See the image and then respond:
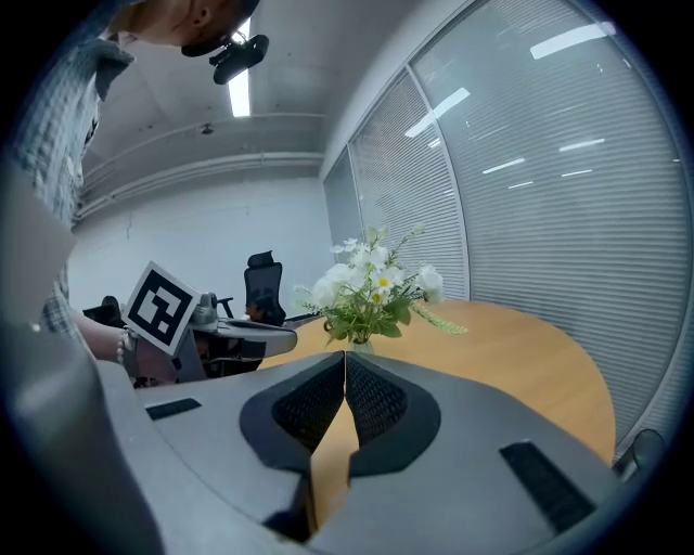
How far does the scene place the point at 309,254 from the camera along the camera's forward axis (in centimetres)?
273.2

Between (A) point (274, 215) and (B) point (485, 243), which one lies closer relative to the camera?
(B) point (485, 243)

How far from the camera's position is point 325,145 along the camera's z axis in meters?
2.19

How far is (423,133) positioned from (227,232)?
294.5 cm

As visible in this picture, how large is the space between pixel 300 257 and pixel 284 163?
1576mm

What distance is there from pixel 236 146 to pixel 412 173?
292.9 centimetres

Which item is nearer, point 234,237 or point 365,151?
point 365,151

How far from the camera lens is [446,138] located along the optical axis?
2.216 feet

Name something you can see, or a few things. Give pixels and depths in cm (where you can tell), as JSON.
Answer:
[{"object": "small vase", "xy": [358, 348]}, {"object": "flowers", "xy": [371, 285], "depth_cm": 18.0}]

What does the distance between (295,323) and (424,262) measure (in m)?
2.28

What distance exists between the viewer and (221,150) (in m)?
1.97

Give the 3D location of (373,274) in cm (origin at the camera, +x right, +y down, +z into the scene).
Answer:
(2.9, 0.1, 17.9)

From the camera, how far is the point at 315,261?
9.057 feet

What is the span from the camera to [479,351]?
1.094 ft

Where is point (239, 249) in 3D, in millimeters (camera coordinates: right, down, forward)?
(-1796, -402, 2421)

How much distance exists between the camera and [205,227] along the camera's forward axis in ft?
7.29

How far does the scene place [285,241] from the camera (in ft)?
8.60

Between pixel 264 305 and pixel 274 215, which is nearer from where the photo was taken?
pixel 264 305
